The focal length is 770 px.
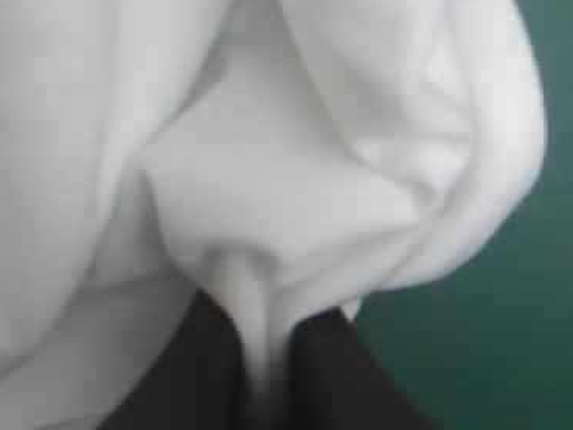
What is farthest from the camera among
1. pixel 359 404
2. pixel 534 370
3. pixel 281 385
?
pixel 534 370

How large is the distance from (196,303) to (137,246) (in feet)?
0.078

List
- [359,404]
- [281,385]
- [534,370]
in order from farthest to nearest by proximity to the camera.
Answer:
[534,370]
[281,385]
[359,404]

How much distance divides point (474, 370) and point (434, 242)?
38mm

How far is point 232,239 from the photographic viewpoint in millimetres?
117

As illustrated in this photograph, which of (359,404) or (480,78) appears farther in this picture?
(480,78)

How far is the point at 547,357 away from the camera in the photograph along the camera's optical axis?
15.6 cm

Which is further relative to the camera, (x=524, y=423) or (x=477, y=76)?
(x=524, y=423)

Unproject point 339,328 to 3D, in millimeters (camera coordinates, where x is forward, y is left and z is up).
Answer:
(104, -7, -15)

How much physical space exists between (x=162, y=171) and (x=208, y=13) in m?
0.026

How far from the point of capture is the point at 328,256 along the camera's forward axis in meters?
0.116

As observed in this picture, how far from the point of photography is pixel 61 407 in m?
0.146

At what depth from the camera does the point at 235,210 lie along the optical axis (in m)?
0.117

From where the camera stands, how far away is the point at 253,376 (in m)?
0.107

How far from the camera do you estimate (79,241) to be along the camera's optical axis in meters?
0.126

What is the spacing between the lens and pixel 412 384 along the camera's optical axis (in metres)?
0.156

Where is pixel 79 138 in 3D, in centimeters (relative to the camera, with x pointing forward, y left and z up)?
(12.0, 3.3, 1.2)

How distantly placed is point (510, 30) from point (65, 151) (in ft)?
0.241

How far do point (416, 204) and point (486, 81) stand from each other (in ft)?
0.076

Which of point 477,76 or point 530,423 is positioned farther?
point 530,423

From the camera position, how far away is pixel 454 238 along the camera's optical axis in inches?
5.14

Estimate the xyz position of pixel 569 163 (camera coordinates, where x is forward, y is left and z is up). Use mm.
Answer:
(141, -51, 9)

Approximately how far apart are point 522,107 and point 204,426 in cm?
7.5
